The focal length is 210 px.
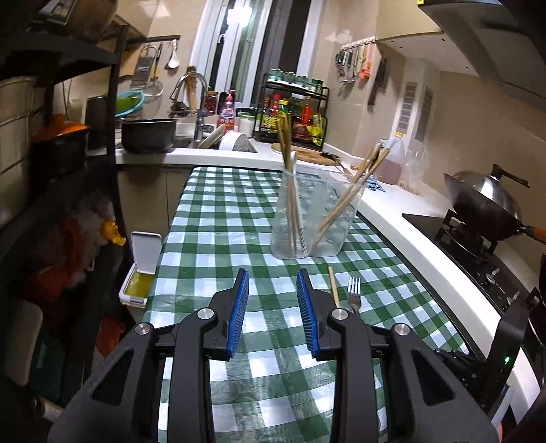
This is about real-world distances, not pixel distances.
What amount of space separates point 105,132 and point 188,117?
541 mm

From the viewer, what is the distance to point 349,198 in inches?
13.23

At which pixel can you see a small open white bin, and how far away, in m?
(141,269), 0.826 m

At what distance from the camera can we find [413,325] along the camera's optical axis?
10.14 inches

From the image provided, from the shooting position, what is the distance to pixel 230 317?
79 mm

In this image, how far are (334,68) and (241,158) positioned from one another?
0.927m

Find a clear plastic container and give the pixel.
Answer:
(314, 217)

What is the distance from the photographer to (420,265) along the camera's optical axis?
358 mm

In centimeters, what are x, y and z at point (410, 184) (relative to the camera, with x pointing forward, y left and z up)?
(82.4, -64.3, 17.2)

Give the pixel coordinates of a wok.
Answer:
(485,200)

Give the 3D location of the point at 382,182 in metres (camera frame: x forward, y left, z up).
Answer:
(0.854, -0.496, 0.178)

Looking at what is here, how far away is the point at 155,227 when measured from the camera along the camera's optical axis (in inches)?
31.28

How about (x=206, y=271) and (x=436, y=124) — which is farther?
(x=436, y=124)

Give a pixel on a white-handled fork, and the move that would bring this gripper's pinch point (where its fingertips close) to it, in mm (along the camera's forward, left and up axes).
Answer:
(354, 290), offset (190, -135, -80)

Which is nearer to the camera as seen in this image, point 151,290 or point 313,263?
point 151,290

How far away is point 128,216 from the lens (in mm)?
735

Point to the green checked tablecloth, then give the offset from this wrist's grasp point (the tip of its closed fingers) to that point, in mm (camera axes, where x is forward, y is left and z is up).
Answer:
(218, 217), offset (318, 119, 43)

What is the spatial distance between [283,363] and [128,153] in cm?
78.5

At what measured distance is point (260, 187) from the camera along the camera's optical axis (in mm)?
637

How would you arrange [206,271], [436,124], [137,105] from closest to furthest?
[206,271] → [436,124] → [137,105]

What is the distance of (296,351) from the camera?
21.4cm

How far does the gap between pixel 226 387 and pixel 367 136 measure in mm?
1083
